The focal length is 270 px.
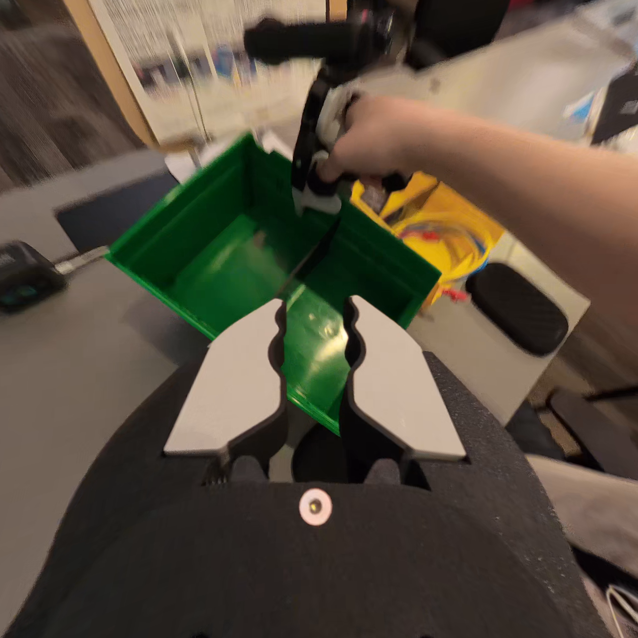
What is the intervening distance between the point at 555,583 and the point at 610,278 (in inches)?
8.36

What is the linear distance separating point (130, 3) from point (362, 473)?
0.54 m

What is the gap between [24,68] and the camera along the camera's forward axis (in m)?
1.54

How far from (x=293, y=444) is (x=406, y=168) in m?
0.33

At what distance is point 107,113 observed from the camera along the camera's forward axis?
1501mm

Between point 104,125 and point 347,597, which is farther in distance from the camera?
point 104,125

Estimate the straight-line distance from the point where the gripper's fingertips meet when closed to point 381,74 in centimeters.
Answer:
91.9

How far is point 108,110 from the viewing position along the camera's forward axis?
1.51 meters

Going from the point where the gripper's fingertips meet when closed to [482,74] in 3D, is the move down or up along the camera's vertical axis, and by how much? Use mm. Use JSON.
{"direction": "up", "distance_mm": 819}

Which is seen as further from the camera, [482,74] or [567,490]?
[482,74]

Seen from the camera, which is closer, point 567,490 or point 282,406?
point 282,406

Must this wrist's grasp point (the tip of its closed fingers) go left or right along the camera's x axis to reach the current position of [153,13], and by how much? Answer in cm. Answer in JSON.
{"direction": "left", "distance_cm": 16.2}

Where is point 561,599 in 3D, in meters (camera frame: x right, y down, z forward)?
(0.038, 0.045, 0.043)

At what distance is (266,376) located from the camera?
82mm

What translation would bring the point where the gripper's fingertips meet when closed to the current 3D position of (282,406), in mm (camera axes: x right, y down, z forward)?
(-9, 32, -71)

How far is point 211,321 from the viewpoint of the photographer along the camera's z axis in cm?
34.1

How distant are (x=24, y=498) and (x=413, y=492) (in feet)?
1.42

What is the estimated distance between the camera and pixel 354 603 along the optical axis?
39 millimetres

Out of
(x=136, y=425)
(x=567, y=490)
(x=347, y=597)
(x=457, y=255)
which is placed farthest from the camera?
(x=457, y=255)

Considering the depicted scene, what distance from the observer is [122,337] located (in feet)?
1.20

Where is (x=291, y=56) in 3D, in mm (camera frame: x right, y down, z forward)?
(-24, -225, 230)

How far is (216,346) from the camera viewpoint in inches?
3.67

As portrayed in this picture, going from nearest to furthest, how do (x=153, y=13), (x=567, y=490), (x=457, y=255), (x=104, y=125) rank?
(x=153, y=13) → (x=567, y=490) → (x=457, y=255) → (x=104, y=125)

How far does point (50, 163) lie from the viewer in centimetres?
131.2

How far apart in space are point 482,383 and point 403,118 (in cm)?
39.0

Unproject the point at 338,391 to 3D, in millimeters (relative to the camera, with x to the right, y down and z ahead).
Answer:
(26, 94, 348)
